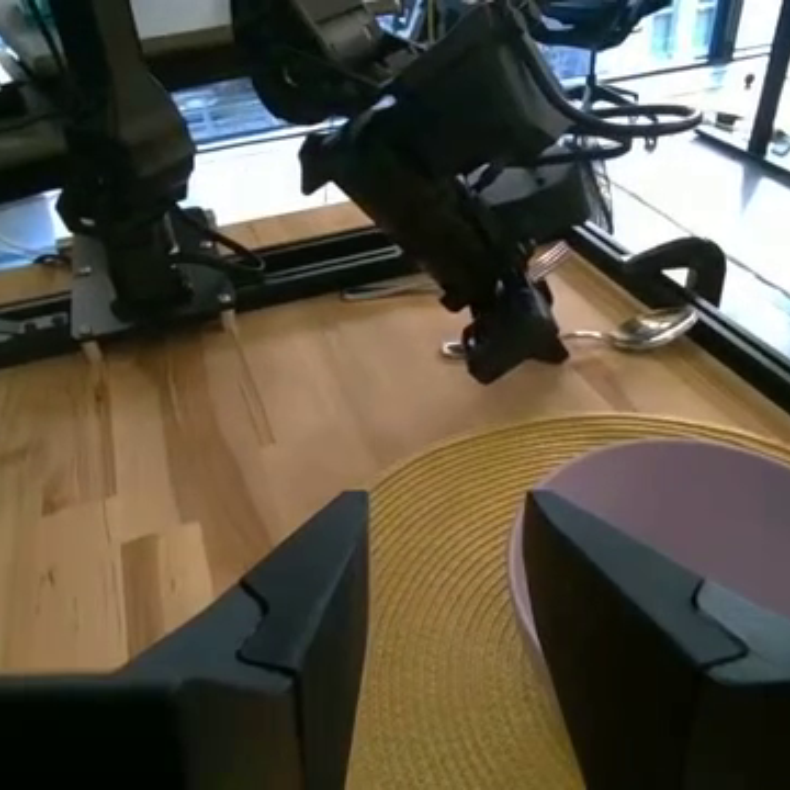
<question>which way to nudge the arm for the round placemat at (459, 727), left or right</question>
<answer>The round placemat at (459, 727)? right.</answer>
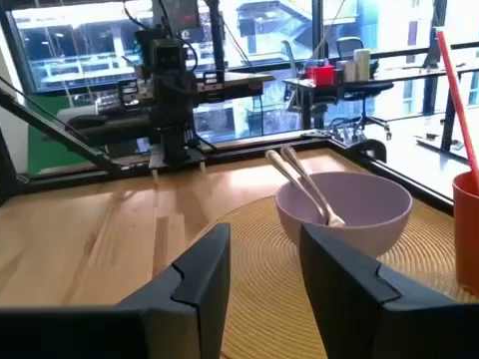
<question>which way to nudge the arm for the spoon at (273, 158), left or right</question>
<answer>The spoon at (273, 158)? right.</answer>
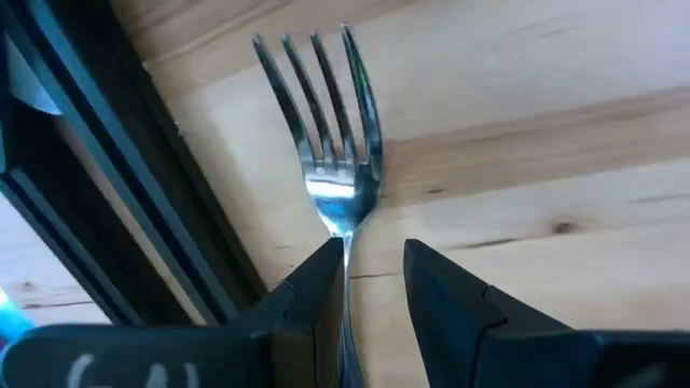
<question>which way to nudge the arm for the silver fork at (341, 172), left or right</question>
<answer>The silver fork at (341, 172)? left.</answer>
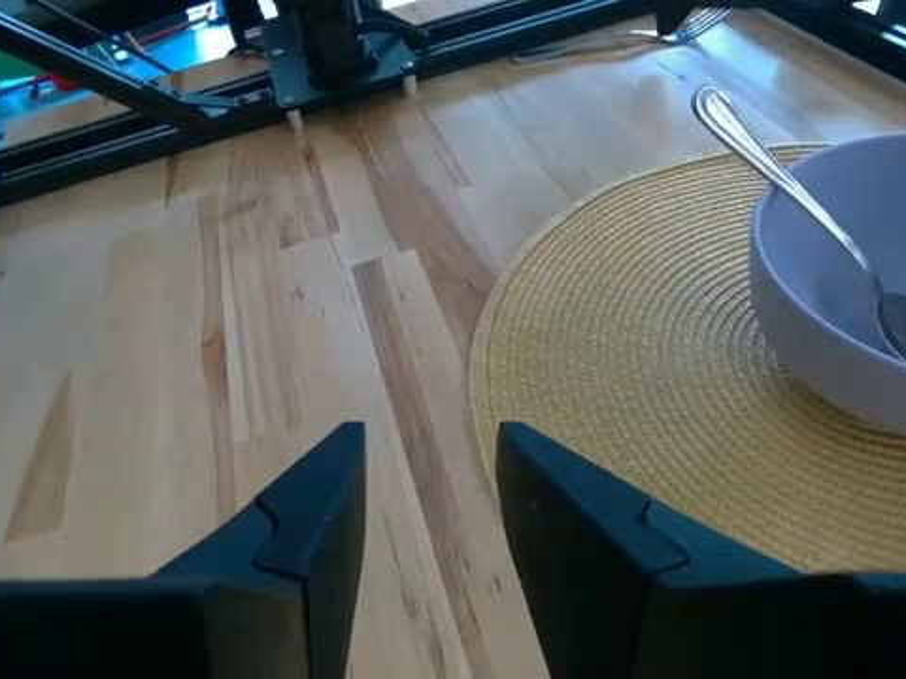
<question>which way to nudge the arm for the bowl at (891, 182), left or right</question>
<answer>The bowl at (891, 182)? right.</answer>
